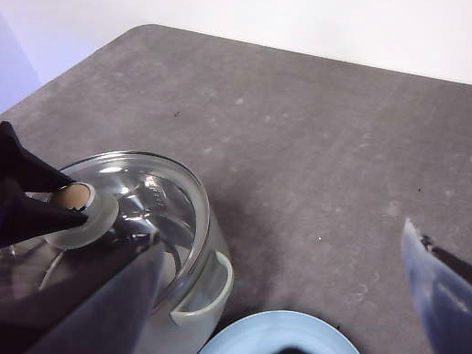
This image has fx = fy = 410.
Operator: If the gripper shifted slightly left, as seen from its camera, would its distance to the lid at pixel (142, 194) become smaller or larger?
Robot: smaller
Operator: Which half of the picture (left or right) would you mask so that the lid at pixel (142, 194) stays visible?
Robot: right
